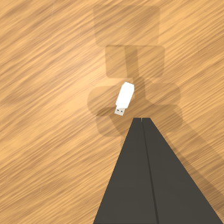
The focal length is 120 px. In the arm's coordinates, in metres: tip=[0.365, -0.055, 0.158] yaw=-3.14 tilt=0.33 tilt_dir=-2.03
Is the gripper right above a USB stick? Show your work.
USB stick: at (123, 98)
Where the gripper would land: (129, 101)
Offset right in the picture ~ -0.009 m
Offset up in the picture ~ 0.007 m
Picture right, in the arm's axes = (cos(yaw), sin(yaw)) = (cos(-3.14), sin(-3.14)) = (-1.000, -0.002)
Picture up, in the arm's axes = (-sin(yaw), cos(yaw)) = (0.002, -1.000)
Move = offset right * picture right + offset up * picture up = -0.009 * (-1.000, -0.002) + 0.007 * (0.002, -1.000) = (0.009, -0.007) m
Target = tip + move = (0.365, -0.055) + (0.009, -0.007) = (0.374, -0.062) m
Distance to move = sqrt(0.009**2 + (-0.007)**2) = 0.011 m
Lined up (within 0.02 m)? 0.011 < 0.02, so yes
